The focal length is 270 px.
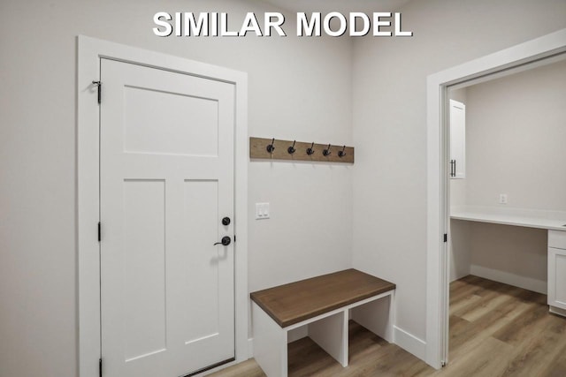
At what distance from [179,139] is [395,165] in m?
1.62

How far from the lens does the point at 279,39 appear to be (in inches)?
83.0

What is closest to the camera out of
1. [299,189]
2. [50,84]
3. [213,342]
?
[50,84]

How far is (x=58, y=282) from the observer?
1435mm

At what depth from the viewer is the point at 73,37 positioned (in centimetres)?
144

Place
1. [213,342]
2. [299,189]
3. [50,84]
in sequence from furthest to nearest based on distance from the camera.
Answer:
1. [299,189]
2. [213,342]
3. [50,84]

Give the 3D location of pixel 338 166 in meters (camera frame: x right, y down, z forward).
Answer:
(0.50, -0.20, 2.44)

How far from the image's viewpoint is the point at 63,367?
4.77 ft

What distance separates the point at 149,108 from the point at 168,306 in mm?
1233

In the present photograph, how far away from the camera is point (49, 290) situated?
4.65ft

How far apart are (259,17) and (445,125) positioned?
1559 millimetres

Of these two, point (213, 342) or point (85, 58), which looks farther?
point (213, 342)

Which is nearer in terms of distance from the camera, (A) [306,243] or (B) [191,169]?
(B) [191,169]

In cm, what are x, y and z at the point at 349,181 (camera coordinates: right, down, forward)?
(63, -7, 253)

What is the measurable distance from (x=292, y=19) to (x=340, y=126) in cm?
96

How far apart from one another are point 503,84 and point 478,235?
1941 millimetres

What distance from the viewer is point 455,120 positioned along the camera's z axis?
313cm

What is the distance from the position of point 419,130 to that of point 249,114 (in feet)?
4.09

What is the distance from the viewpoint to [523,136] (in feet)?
10.5

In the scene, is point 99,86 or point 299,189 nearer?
point 99,86

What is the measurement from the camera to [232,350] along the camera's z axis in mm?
1908

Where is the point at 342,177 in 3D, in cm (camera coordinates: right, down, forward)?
(55, -10, 247)

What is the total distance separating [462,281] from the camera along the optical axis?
350 cm
